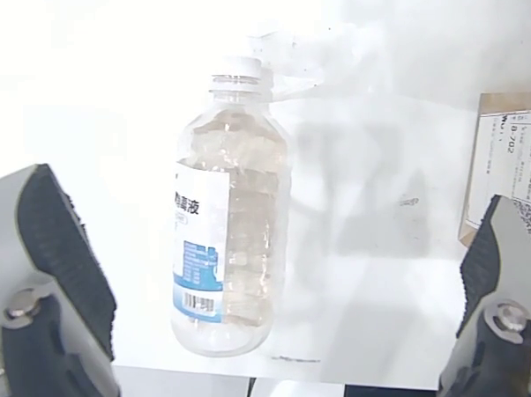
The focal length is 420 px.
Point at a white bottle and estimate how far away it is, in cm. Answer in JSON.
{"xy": [232, 170], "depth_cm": 23.6}
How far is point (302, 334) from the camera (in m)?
0.319
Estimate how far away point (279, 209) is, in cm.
29.2
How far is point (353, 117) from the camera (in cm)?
29.3
